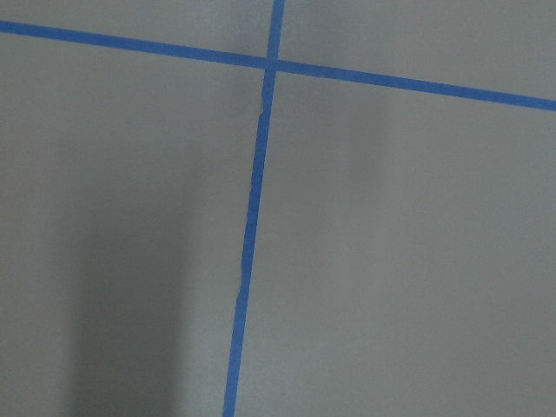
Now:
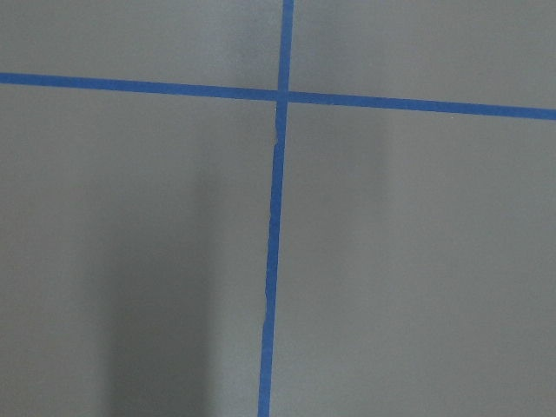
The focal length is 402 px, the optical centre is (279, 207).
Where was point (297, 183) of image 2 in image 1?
[280, 156]
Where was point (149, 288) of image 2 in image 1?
[122, 254]
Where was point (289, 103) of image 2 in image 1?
[278, 73]
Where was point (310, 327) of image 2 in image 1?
[284, 303]
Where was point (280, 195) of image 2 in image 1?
[262, 167]
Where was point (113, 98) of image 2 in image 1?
[93, 53]
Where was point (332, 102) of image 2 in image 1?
[322, 75]
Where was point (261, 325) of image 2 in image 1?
[235, 298]
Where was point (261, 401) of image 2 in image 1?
[230, 373]
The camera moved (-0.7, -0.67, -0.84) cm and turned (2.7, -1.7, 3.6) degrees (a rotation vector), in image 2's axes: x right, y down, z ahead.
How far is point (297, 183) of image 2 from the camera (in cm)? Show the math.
Same point in image 1: (280, 156)
Lens distortion: small
Without the rotation = (280, 156) rotated by (-2.7, 1.7, -3.6) degrees = (289, 175)
Parallax in x = 289 − 297 = -8 px, too small to triangulate
Depth ≈ 36.0 cm
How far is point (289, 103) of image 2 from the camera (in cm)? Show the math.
Same point in image 1: (278, 73)
Lens distortion: small
Without the rotation = (278, 73) rotated by (-2.7, 1.7, -3.6) degrees = (282, 94)
Parallax in y = 94 − 103 = -9 px, too small to triangulate
Depth ≈ 36.4 cm
